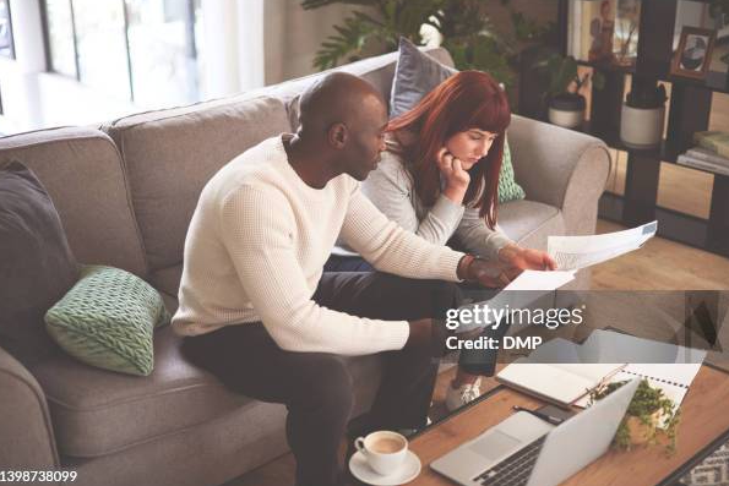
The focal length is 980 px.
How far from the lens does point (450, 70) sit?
2.85m

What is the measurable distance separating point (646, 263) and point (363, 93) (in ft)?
6.22

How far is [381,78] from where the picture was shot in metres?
2.91

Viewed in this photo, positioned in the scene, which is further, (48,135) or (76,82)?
(76,82)

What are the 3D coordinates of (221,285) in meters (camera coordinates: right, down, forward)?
(-0.29, 0.09, 1.96)

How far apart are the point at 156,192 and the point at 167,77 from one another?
5.97 ft

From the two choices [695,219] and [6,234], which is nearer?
[6,234]

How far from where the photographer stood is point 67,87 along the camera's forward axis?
423 centimetres

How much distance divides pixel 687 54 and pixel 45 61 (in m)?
2.71

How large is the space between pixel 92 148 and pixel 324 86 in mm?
698

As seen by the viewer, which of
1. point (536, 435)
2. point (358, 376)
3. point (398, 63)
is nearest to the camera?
point (536, 435)

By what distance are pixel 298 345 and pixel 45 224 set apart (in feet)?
1.96

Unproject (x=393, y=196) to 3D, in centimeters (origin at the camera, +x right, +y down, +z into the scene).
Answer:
(7, -11, 234)

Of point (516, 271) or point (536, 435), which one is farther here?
point (516, 271)

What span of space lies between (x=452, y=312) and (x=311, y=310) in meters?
0.46

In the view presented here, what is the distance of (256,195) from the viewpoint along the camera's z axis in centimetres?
185

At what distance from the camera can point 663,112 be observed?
146 inches

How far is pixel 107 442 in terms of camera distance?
1896 millimetres

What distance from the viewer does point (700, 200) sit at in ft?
13.0

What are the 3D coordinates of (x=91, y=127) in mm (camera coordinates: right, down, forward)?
(-670, -282, 2406)

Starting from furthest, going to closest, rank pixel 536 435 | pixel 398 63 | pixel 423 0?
pixel 423 0 > pixel 398 63 > pixel 536 435

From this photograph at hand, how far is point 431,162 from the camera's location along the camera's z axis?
2354mm

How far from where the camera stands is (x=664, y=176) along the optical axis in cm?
414
